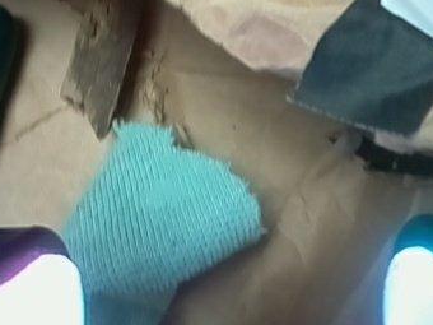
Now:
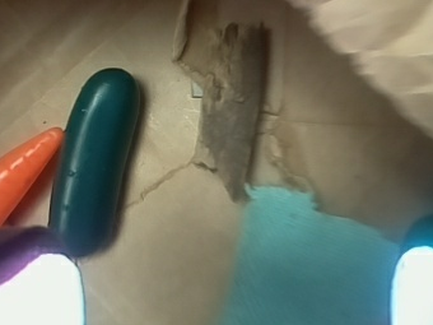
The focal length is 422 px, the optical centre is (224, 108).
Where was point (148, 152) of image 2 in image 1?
[27, 93]
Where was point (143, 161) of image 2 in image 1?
[21, 101]
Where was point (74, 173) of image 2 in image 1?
out of view
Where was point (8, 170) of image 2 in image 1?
out of view
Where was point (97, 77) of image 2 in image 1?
out of view
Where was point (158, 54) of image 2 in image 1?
out of view
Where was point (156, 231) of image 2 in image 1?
[26, 171]
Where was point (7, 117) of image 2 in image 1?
out of view
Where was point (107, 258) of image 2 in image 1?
out of view
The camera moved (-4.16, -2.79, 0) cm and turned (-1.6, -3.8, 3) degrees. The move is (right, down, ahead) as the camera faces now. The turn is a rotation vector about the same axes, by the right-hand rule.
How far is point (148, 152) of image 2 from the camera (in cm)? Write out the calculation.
Match in image 1: (27, 93)
Lens distortion: small
With the camera's turn undone = (27, 93) rotated by (1.6, 3.8, -3) degrees = (59, 91)
Shift in x = 59 - 148 = -89 px
Pixels from centre = 59 - 224 = -165 px
Depth = (focal length · move right - pixels from centre · move ahead) / shift = (422 · (-4.16) - (-165) · 0) / (-89) = (-1755.52 - 0) / (-89) = -1755.52 / (-89) = 19.7 cm
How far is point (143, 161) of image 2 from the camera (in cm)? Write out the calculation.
Match in image 1: (21, 101)
Lens distortion: small
With the camera's turn undone = (21, 101) rotated by (1.6, 3.8, -3) degrees = (54, 99)
Shift in x = 54 - 143 = -89 px
Pixels from centre = 54 - 224 = -170 px
Depth = (focal length · move right - pixels from centre · move ahead) / shift = (422 · (-4.16) - (-170) · 0) / (-89) = (-1755.52 - 0) / (-89) = -1755.52 / (-89) = 19.7 cm
